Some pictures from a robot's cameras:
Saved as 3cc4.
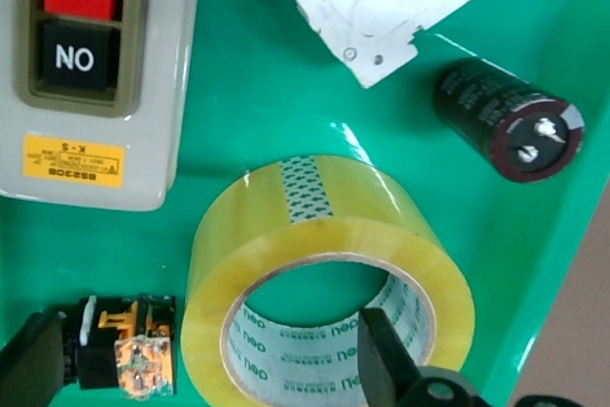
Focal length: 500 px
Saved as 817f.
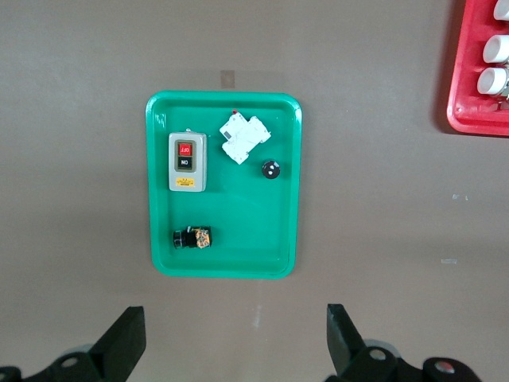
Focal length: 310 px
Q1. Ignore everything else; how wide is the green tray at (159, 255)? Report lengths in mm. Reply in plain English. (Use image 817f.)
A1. Approximately 263 millimetres.

